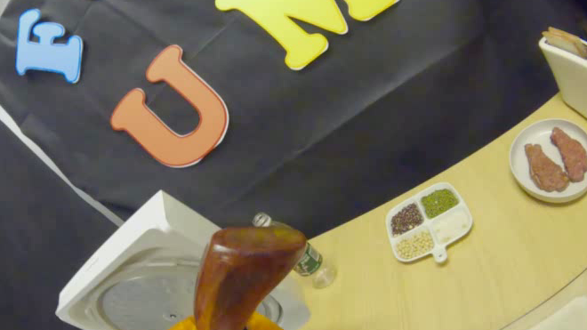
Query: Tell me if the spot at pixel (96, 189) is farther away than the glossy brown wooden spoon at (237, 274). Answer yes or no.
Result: Yes
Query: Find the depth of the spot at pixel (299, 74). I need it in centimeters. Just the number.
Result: 64.4
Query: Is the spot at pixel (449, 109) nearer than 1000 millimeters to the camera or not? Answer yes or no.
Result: Yes
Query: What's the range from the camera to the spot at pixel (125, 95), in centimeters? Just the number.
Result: 66.2
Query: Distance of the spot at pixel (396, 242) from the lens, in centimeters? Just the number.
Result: 52.4
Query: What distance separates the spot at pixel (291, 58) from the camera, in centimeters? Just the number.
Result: 63.5
